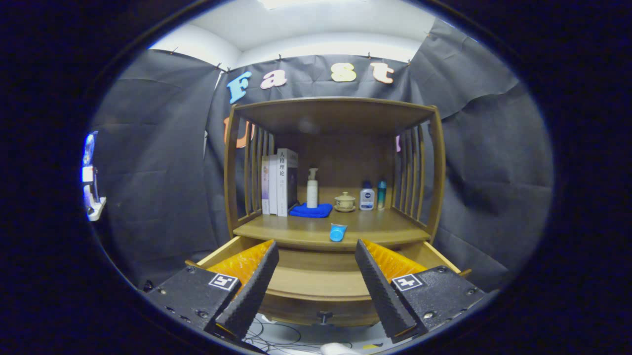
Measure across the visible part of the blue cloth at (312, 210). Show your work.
Actual span: about 15.2 cm
Edges: (290, 210), (331, 211)
Span in the image = sqrt((331 - 290)^2 + (211 - 210)^2) = 41 px
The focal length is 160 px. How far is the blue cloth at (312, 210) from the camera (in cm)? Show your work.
Distance from the camera = focal length * actual span / span in the image = 160 * 15.2 / 41 = 59.3 cm
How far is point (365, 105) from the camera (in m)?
0.350
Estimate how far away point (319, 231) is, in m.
0.420
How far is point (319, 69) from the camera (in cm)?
95.7
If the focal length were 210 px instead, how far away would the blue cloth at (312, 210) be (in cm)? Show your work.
Distance from the camera = focal length * actual span / span in the image = 210 * 15.2 / 41 = 77.9 cm
